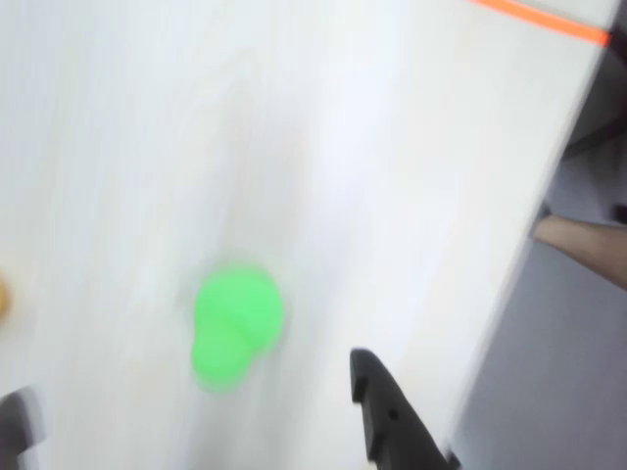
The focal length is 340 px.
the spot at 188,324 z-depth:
8.4 inches.
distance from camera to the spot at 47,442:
8.1 inches.
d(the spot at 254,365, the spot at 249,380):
0.4 inches.
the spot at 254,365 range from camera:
8.6 inches.
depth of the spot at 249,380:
8.5 inches.
